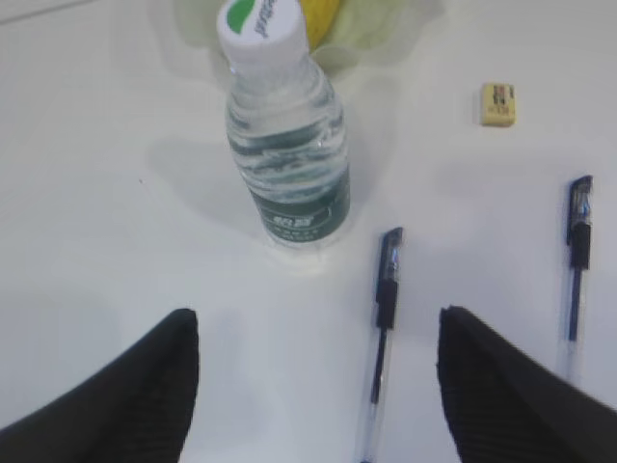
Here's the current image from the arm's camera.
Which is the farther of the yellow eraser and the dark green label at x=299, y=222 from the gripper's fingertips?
the yellow eraser
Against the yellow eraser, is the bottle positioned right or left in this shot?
left
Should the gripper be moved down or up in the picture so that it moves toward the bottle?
up
